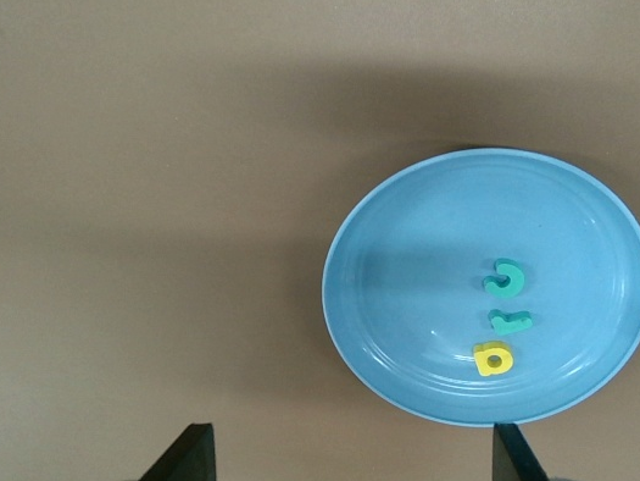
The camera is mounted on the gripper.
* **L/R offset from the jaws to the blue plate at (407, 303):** right by 1 inch
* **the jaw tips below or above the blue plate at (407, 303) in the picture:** below
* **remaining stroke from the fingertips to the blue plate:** 6 inches
